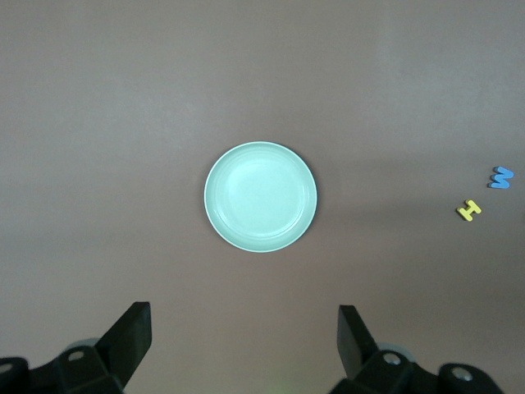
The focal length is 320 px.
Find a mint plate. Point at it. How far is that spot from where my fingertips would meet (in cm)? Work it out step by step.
Where the fingertips would meet: pixel (245, 320), depth: about 16.4 cm
Mint plate: pixel (260, 198), depth: about 58.6 cm
Ahead = object depth - fingertip depth = 58.6 - 16.4 = 42.2 cm
Right of the fingertips: about 0.2 cm
Down from the fingertips: about -6.6 cm
Straight-line distance = sqrt(ahead^2 + right^2 + down^2) = sqrt(42.2^2 + 0.2^2 + (-6.6)^2) = 42.7 cm
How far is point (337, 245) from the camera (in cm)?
60.5
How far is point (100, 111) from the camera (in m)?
0.566
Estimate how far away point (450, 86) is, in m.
0.546
